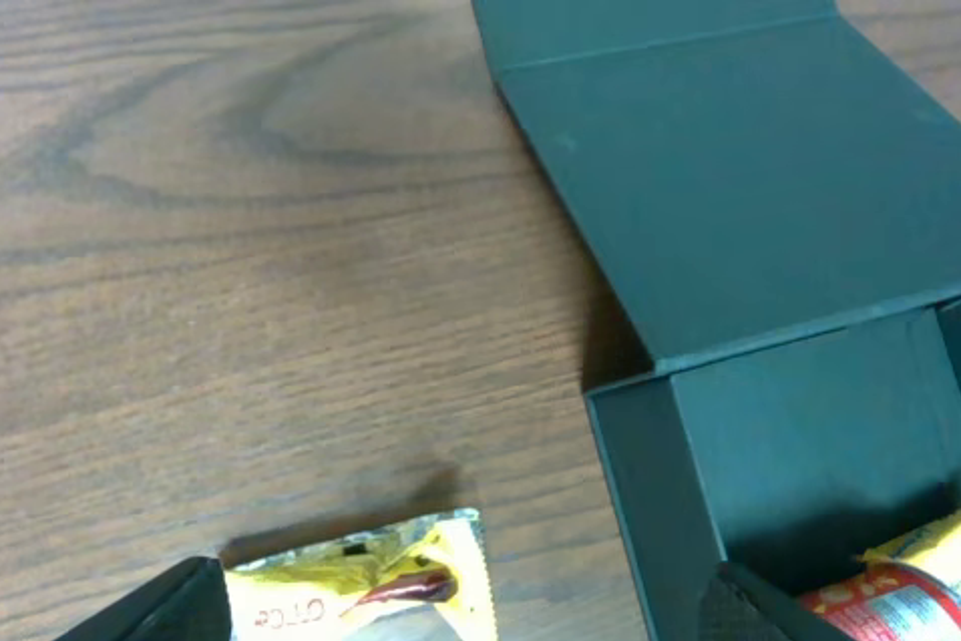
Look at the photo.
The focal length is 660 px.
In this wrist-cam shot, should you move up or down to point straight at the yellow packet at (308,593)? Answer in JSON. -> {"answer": "down"}
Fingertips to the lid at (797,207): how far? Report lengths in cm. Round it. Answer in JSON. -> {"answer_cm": 24}
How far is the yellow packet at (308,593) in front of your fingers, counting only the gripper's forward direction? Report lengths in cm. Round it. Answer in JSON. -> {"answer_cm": 11}
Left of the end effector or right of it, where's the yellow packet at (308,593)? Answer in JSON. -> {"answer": "left"}
